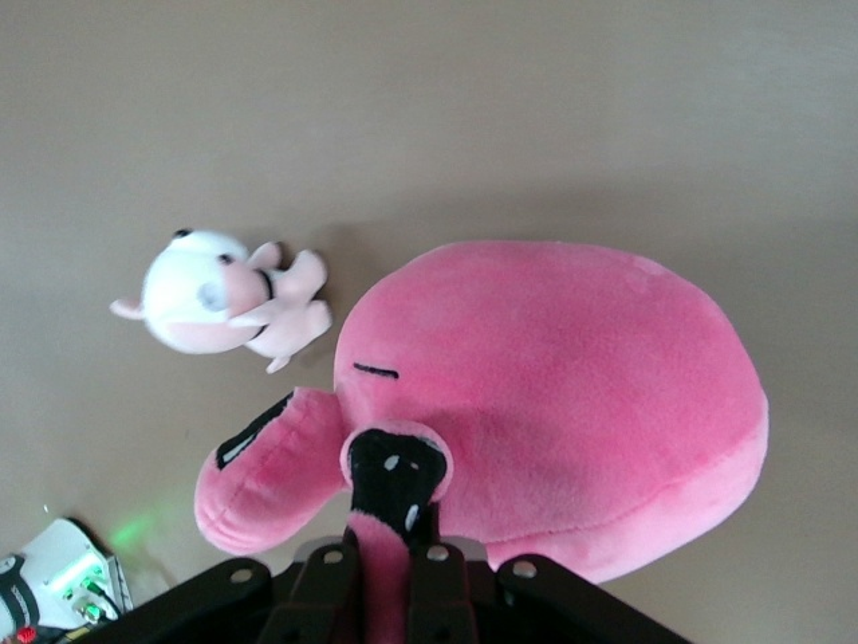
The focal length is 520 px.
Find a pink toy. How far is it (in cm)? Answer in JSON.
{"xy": [212, 301], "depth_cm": 43.6}
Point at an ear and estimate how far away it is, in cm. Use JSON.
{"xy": [126, 307], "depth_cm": 48.2}
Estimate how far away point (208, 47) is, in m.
0.54
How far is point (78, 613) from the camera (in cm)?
94.9
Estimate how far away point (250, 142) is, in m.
0.56
